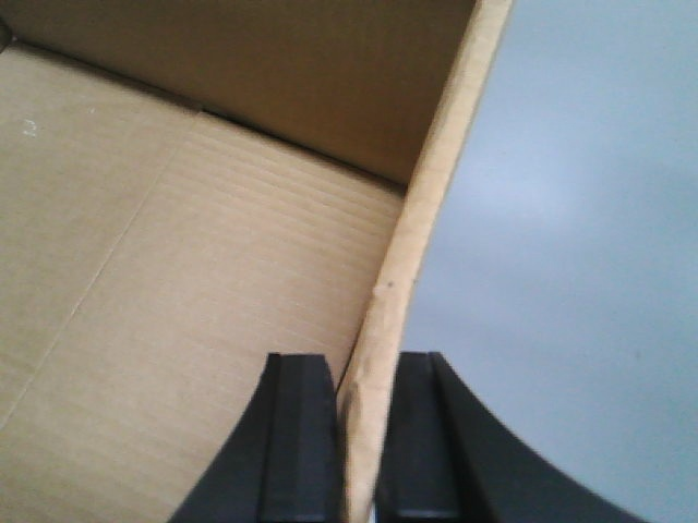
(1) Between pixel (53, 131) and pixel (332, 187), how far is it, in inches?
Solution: 6.9 in
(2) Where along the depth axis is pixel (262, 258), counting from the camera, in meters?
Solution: 0.305 m
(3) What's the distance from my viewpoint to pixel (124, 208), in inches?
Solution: 12.4 in
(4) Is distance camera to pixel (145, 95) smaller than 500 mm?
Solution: yes
